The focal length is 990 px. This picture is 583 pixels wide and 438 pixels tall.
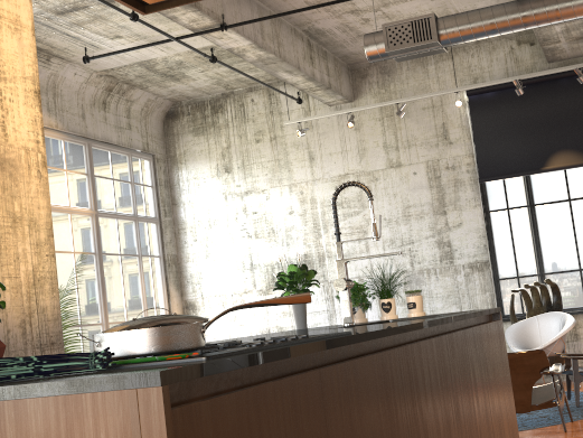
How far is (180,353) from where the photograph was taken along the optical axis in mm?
2299

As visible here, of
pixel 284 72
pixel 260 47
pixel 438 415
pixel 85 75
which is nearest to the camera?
pixel 438 415

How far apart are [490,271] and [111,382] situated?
13865 millimetres

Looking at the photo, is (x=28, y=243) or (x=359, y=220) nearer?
(x=28, y=243)

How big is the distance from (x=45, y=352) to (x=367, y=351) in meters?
3.63

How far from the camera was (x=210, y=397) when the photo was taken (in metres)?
2.01

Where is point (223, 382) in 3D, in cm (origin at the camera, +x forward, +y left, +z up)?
(208, 14, -34)

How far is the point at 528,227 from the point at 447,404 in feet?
37.9

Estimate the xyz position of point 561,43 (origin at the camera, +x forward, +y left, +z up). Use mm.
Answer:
(13925, -3696, 2418)

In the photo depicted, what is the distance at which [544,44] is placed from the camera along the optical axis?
1387 cm

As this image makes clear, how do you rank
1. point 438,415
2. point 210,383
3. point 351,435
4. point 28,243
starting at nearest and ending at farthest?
point 210,383, point 351,435, point 438,415, point 28,243

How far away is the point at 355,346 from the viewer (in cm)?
306

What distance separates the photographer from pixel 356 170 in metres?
16.0

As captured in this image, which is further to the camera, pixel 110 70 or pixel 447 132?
pixel 447 132

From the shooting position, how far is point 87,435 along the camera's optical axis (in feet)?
5.75

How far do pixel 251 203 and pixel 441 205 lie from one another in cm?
315

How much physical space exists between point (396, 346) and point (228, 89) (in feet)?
44.0

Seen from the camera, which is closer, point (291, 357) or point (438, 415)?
point (291, 357)

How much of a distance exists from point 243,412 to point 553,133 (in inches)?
537

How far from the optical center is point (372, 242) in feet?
51.9

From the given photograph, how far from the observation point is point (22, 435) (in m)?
1.80

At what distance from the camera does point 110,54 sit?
1148 centimetres

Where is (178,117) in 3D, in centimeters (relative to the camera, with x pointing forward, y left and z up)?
(1706, 196, 176)
